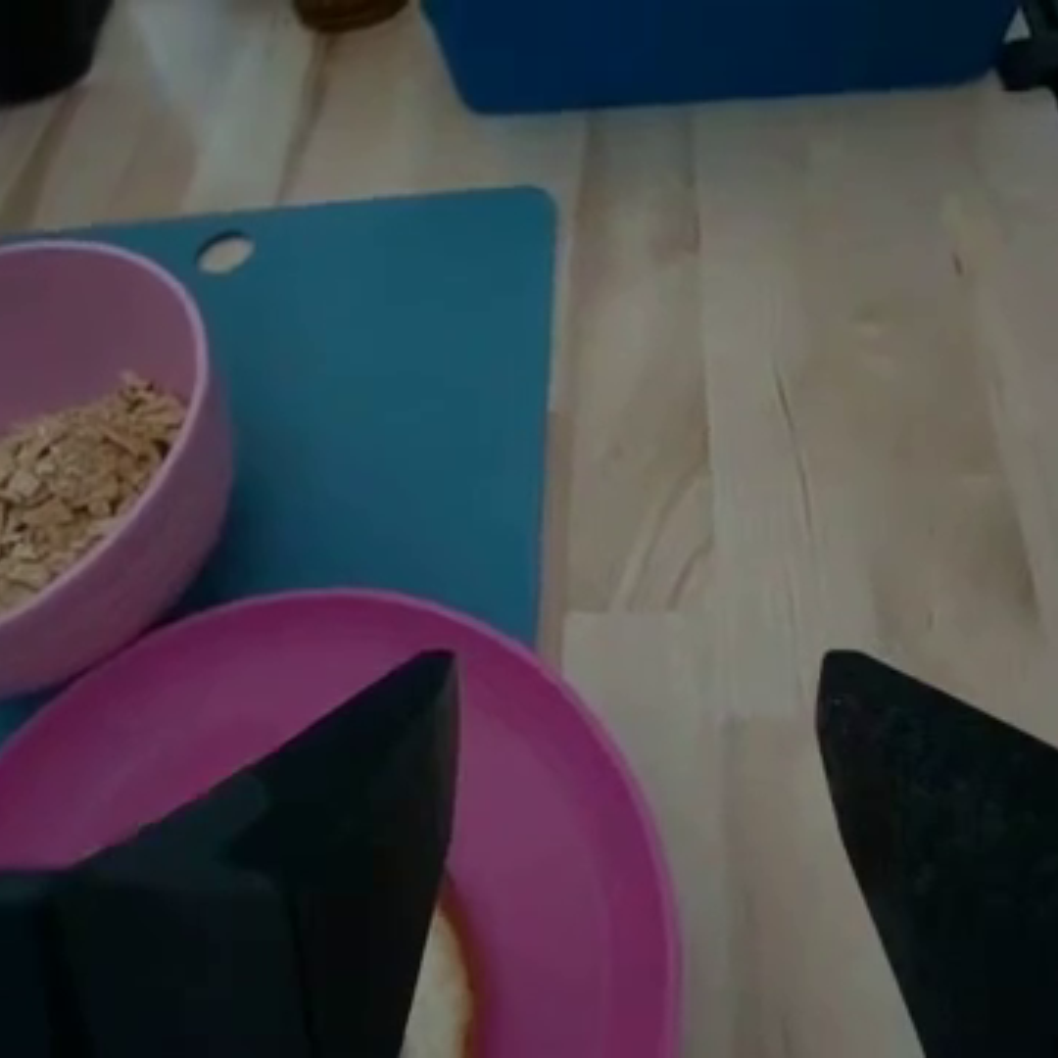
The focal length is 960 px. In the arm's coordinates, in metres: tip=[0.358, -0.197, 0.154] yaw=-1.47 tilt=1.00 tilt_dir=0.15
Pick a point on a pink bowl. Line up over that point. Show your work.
Pink bowl: at (4, 336)
Going straight down, the gripper lands at: (660, 969)
Offset right in the picture ≈ -0.208 m
Offset up in the picture ≈ 0.197 m
Picture right, in the arm's axes = (cos(yaw), sin(yaw)) = (cos(-1.47), sin(-1.47)) = (0.101, -0.995)
Picture up, in the arm's axes = (-sin(yaw), cos(yaw)) = (0.995, 0.101)
Move = offset right · picture right + offset up · picture up = -0.208 · (0.101, -0.995) + 0.197 · (0.995, 0.101) = (0.175, 0.227) m
Target = tip + move = (0.358, -0.197) + (0.175, 0.227) = (0.533, 0.030) m
Distance to move = √(0.175² + 0.227²) = 0.287 m
Lined up already (within 0.02 m)? 0.287 ≥ 0.02, so no
